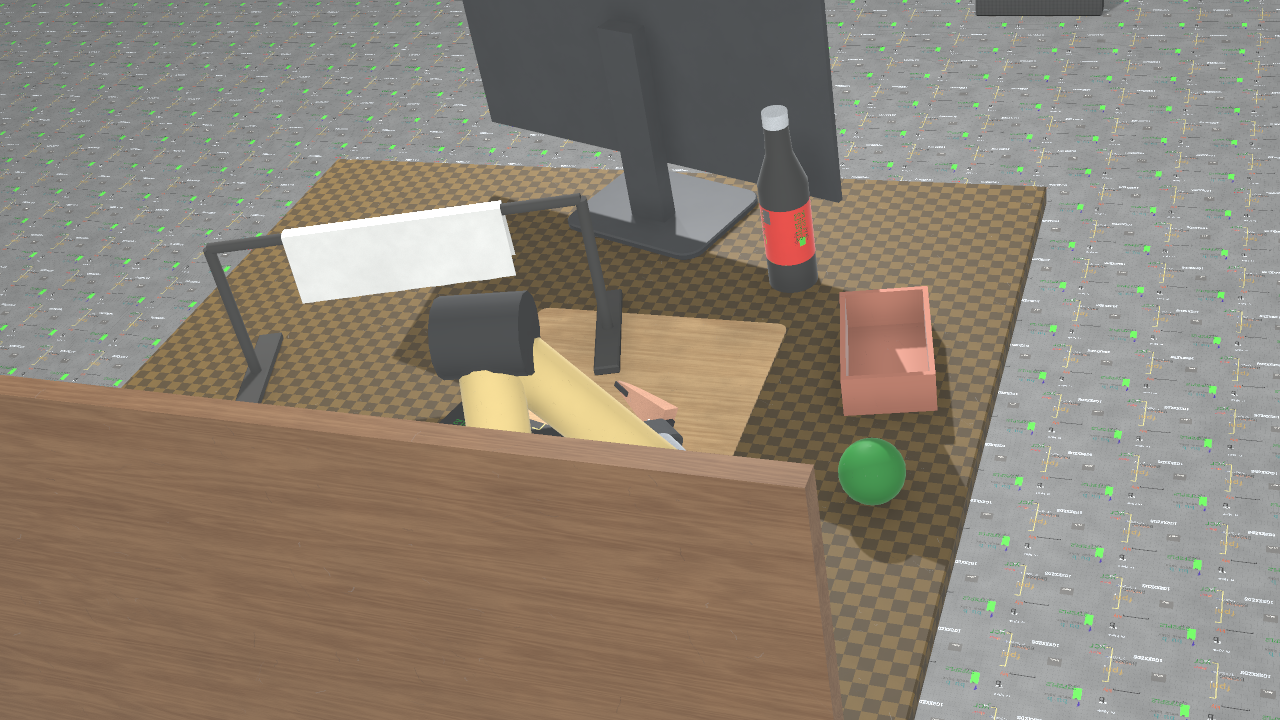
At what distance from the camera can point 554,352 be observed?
3.998ft

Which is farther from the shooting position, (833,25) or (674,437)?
(833,25)

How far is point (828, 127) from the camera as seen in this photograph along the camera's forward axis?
1.727 m

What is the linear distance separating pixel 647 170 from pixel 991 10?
2595mm

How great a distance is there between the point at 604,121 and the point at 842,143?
1912mm

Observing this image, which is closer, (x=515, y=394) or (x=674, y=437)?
(x=515, y=394)

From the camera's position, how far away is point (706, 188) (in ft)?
6.602

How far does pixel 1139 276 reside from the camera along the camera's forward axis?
312.5 centimetres

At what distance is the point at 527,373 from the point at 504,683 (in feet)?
0.827

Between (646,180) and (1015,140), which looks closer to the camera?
(646,180)

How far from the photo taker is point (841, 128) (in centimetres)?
383.5

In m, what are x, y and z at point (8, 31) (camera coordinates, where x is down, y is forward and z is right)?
(-1.190, 5.383, -2.288)

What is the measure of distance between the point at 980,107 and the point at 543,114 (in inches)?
81.41

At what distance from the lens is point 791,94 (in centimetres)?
173.3

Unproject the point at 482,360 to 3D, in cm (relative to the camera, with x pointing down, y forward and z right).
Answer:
(0.0, 116.4, -12.3)

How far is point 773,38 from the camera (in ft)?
5.585

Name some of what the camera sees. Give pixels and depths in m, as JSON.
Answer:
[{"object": "tray", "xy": [886, 351], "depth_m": 1.674}, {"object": "bottle", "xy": [785, 208], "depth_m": 1.730}]

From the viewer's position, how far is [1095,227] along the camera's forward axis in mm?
3295
